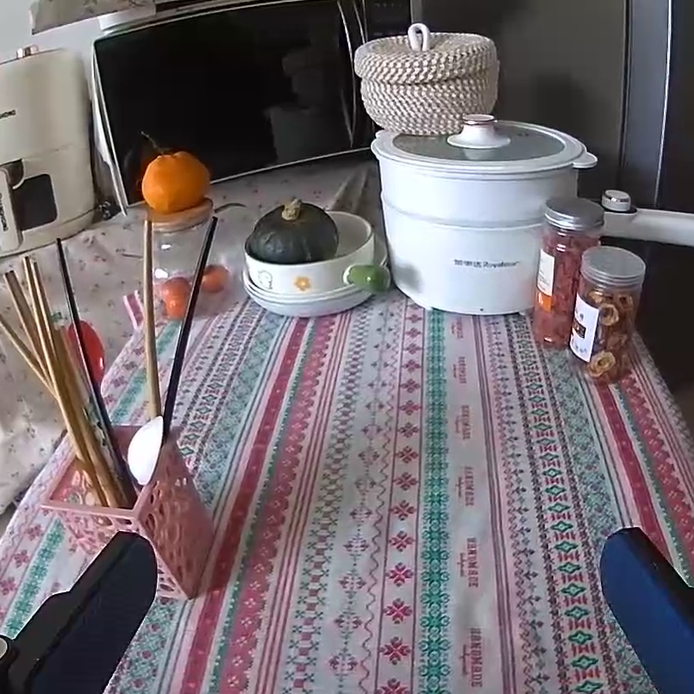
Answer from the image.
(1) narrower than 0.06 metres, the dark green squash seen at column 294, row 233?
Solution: no
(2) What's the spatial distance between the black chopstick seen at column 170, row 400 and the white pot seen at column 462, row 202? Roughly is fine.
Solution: 0.32 metres
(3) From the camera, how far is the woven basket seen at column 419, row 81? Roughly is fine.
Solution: 0.48 metres
